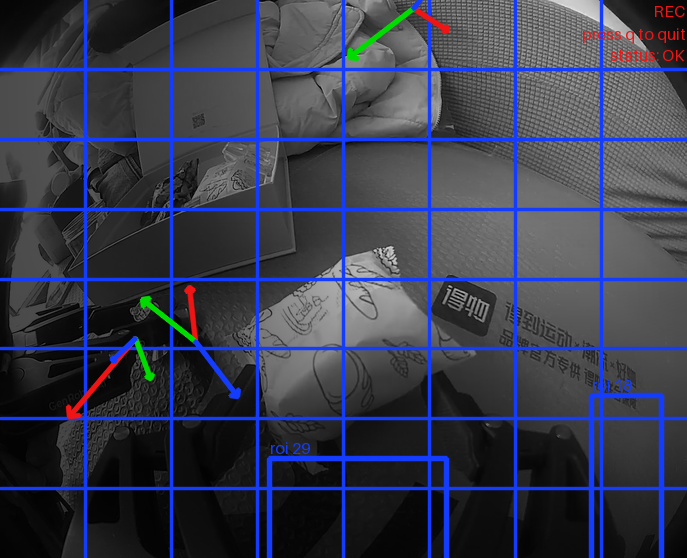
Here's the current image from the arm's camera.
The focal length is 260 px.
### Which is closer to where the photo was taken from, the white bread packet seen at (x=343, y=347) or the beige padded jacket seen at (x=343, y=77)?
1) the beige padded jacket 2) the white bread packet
2)

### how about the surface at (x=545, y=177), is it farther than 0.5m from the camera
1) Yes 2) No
2)

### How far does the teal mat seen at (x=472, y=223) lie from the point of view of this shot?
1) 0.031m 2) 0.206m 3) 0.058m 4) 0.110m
2)

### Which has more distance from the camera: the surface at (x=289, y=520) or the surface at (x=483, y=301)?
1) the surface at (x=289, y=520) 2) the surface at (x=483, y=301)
2)

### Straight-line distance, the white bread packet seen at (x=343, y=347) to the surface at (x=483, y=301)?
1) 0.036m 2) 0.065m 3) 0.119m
3)

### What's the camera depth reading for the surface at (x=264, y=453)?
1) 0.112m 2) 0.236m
1)

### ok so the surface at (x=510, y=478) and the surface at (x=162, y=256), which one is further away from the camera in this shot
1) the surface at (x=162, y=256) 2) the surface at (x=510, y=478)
1)

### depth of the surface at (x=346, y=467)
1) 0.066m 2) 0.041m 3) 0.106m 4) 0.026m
3)

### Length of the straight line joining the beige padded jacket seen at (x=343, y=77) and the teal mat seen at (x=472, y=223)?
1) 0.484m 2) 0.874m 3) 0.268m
3)

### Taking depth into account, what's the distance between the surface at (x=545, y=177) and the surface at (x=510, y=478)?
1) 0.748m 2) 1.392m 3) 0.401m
3)

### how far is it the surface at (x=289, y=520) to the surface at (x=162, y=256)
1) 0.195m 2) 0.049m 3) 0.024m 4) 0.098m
1)

